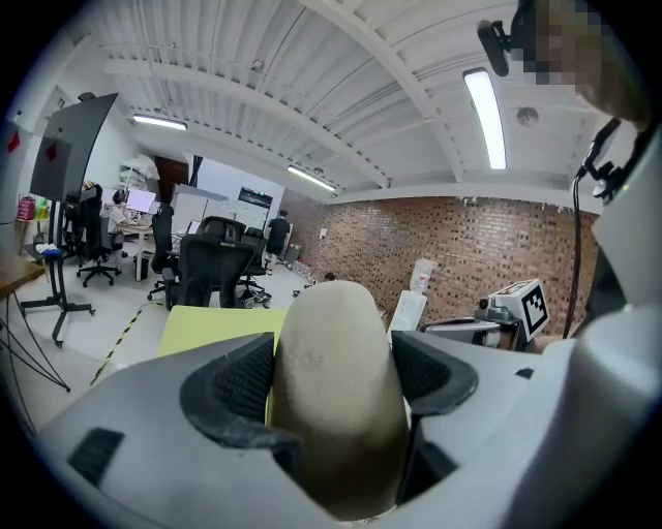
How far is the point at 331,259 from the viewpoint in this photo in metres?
4.075

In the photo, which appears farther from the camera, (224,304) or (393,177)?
(393,177)

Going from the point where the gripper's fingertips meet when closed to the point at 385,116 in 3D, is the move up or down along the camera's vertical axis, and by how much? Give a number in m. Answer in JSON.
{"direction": "up", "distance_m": 1.813}

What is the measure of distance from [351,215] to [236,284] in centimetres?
322.9

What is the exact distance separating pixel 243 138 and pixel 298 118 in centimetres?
169.0

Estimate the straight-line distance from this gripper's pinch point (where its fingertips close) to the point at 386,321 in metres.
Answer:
2.517

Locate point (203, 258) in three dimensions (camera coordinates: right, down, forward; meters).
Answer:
(-0.796, 0.005, 0.793)

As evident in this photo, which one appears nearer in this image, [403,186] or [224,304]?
[224,304]

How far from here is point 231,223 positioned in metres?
0.869

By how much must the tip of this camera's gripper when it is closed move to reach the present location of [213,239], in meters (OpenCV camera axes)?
(-0.714, -0.164, 0.675)

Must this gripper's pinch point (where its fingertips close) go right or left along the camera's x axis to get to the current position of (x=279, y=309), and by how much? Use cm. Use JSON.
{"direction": "left", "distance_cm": 30.4}

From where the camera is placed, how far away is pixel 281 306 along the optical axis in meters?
2.441

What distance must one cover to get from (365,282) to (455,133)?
2832mm

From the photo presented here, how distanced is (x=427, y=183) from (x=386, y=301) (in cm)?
225.2

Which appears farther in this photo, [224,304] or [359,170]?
[359,170]

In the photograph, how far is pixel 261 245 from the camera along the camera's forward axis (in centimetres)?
286.0

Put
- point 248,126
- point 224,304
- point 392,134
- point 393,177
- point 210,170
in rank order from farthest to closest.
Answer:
1. point 210,170
2. point 393,177
3. point 248,126
4. point 392,134
5. point 224,304

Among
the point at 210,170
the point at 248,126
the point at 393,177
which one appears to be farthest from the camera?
the point at 210,170

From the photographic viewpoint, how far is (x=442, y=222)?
6.989 feet

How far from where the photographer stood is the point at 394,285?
2.594 m

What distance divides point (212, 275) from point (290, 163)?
11.195 ft

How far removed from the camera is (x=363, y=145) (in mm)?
2193

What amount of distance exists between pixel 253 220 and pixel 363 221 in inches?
126.45

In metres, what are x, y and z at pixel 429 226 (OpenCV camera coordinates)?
(1.554, -0.507, 2.287)

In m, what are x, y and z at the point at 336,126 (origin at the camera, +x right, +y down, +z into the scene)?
(0.041, -1.954, 1.920)

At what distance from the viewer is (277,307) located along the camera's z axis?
7.738 feet

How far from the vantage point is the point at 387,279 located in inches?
107.34
